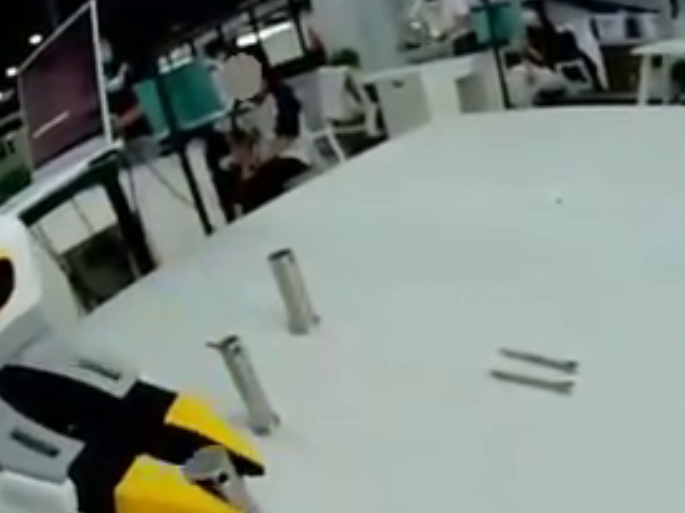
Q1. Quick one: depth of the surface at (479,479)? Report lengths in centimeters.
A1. 22.6

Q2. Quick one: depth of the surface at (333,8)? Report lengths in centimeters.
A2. 546.2

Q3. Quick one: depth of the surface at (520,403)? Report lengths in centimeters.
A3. 26.5

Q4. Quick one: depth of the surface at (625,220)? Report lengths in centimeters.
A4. 44.3

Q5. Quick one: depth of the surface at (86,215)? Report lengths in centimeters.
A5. 182.1

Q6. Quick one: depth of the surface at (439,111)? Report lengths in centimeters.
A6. 337.9

